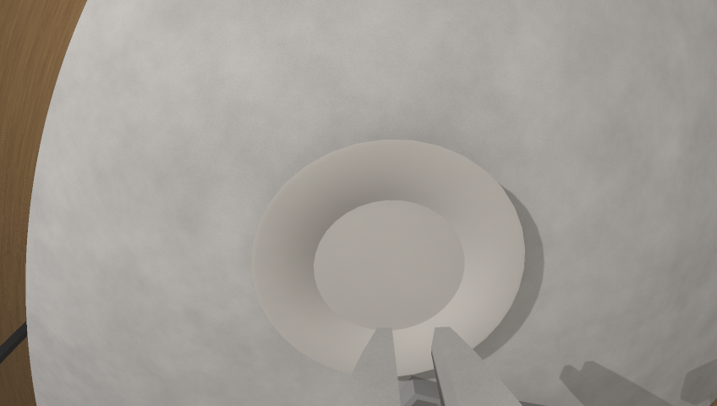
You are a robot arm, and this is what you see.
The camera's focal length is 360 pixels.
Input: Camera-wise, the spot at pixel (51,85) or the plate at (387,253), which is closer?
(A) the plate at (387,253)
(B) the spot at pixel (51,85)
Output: A
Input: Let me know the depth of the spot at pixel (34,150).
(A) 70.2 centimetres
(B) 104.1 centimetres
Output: B
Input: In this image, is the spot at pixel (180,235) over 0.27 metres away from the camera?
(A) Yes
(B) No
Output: B
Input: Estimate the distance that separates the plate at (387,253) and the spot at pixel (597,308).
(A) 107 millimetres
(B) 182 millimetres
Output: B
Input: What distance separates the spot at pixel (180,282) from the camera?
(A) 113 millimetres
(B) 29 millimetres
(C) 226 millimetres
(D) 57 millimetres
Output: C
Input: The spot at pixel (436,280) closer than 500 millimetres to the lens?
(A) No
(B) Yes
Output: B
